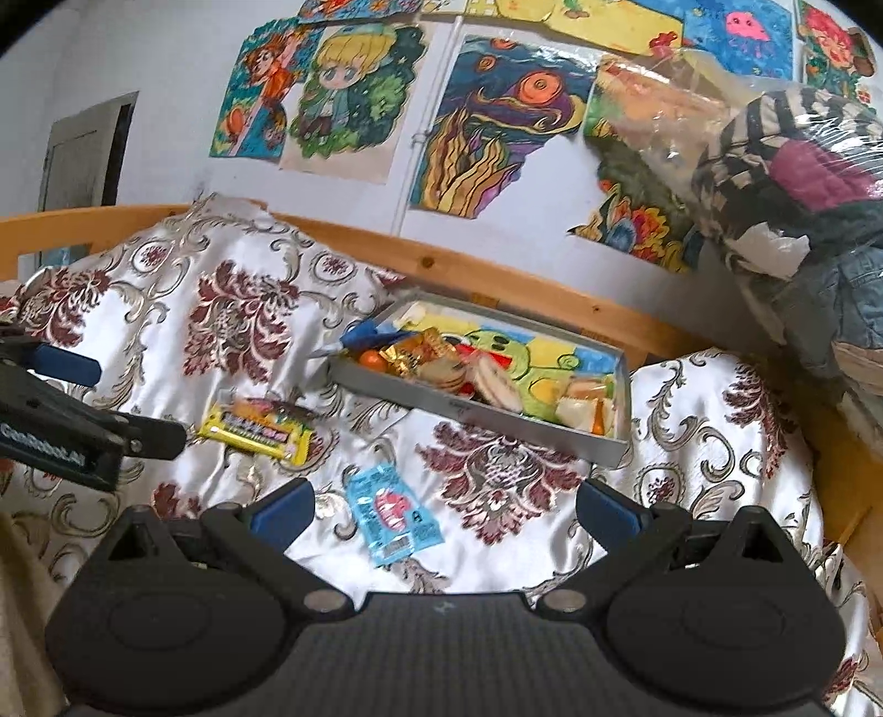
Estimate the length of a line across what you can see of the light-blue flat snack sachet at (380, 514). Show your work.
Physical span ≈ 5.6 cm
Edges: (357, 526), (415, 499)
Span in pixels = sqrt((415 - 357)^2 + (526 - 499)^2) = 64 px
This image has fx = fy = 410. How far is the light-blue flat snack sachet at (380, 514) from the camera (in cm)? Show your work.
Depth = focal length * physical span / span in pixels = 410 * 5.6 / 64 = 35.9 cm
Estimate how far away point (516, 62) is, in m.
0.56
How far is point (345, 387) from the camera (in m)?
0.49
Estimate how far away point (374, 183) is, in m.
0.69
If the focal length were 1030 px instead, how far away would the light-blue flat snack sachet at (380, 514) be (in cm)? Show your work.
Depth = focal length * physical span / span in pixels = 1030 * 5.6 / 64 = 90.1 cm
